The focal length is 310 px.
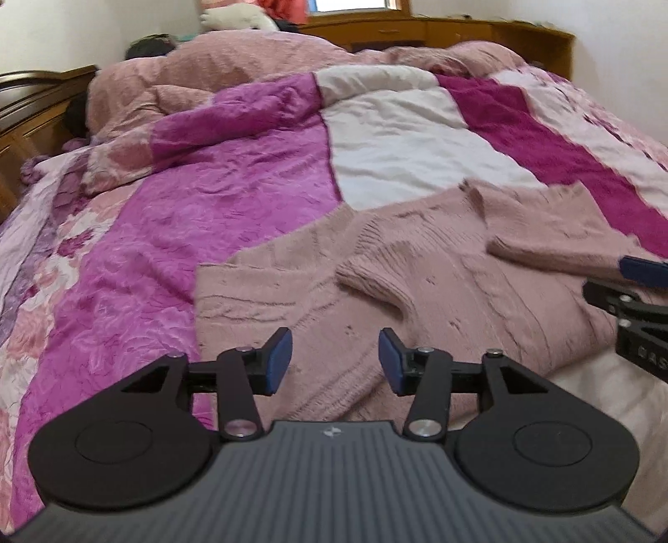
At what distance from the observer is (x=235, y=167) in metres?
0.526

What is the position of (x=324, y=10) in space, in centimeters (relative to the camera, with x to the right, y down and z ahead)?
(-8.6, -220.6, 207.0)

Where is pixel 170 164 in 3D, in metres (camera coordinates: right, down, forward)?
(-0.362, -0.217, 0.600)

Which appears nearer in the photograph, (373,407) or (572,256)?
(373,407)

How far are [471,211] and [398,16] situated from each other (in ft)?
8.453

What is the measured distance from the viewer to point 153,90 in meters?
0.701

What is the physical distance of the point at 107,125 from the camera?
2.321 ft

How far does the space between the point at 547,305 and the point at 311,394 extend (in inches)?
7.02

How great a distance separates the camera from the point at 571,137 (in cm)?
44.7

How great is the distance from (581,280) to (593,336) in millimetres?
58

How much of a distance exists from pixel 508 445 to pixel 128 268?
0.423m

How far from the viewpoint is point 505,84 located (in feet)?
1.819

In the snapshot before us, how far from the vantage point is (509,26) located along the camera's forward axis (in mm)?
1474

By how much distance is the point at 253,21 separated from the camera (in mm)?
1658

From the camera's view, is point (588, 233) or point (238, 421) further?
point (588, 233)

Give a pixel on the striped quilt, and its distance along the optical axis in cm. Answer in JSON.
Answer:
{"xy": [200, 200], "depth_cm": 42.8}

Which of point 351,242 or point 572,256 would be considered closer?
point 572,256

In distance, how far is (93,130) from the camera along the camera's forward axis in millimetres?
952
